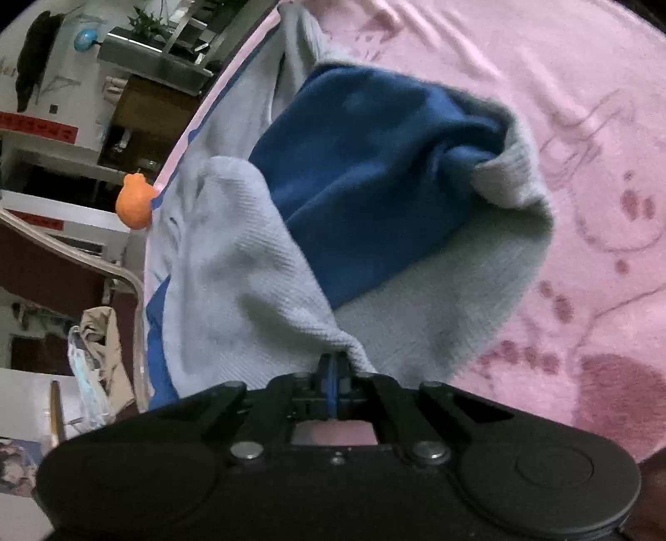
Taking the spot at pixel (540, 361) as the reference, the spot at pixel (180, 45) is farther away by 135 cm.
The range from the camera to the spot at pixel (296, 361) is 16 cm.
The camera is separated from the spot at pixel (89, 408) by 43 cm.
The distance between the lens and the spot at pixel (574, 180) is 10 cm.
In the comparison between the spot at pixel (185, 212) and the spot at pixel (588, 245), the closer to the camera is the spot at pixel (588, 245).
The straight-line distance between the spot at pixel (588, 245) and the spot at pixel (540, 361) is 5 cm.
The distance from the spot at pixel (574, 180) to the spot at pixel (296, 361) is 16 cm.
